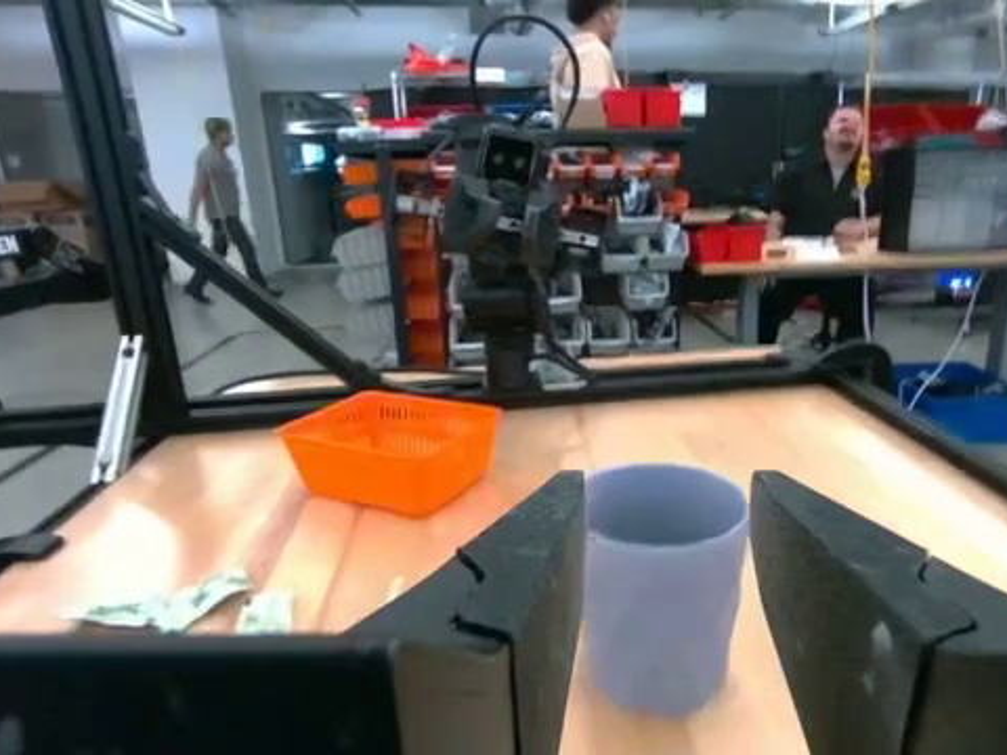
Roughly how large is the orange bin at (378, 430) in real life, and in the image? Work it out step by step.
Physical size ≈ 16.1 cm
Opposite edges: (283, 437), (488, 466)
Apparent size = √((488 - 283)² + (466 - 437)²) = 207 px
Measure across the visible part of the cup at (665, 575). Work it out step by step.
Physical size ≈ 12.0 cm
Opposite edges: (661, 713), (669, 466)
Apparent size = √((669 - 661)² + (713 - 466)²) = 247 px
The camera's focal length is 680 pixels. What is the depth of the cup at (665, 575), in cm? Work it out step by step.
Distance from the camera = focal length · physical size / apparent size = 680 · 12.0 / 247 = 33.0 cm
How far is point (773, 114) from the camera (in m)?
4.566
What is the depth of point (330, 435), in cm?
58.1
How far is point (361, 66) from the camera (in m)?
4.793
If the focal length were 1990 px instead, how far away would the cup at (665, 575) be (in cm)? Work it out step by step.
Distance from the camera = focal length · physical size / apparent size = 1990 · 12.0 / 247 = 96.7 cm
